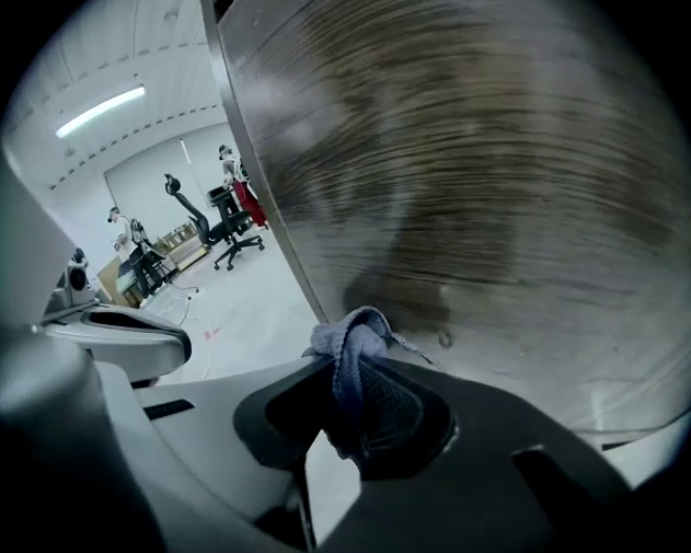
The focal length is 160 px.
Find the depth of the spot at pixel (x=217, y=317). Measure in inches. Estimated at 36.1 in.
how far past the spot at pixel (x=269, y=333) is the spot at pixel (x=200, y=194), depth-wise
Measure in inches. The spot at pixel (x=200, y=194) is farther by 74.0 in.
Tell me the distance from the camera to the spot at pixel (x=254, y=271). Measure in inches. Approximately 52.2 in.
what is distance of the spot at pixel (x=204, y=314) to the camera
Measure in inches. Looks like 38.1 in.
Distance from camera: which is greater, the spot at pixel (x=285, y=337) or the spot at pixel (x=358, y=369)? That would be the spot at pixel (x=285, y=337).
